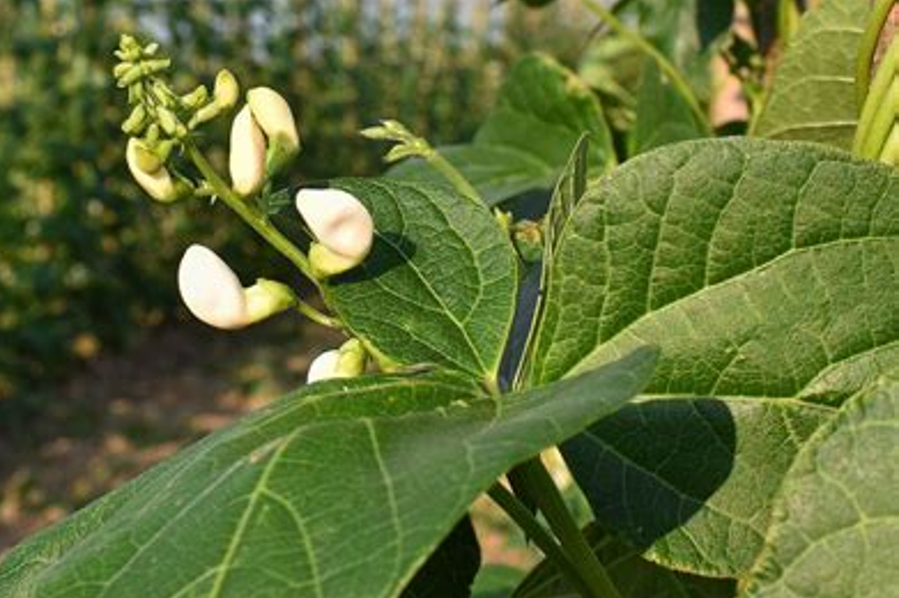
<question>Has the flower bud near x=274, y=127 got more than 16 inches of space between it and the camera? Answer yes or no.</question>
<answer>yes</answer>
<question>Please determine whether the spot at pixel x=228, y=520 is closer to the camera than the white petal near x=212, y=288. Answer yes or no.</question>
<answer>yes</answer>
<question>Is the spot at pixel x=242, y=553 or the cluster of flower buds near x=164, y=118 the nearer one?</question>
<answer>It looks like the spot at pixel x=242, y=553 is nearer.</answer>
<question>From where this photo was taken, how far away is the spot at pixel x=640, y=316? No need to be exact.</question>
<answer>Roughly 18 inches from the viewpoint.</answer>
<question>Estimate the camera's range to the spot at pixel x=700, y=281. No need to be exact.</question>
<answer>It's 18 inches away.</answer>
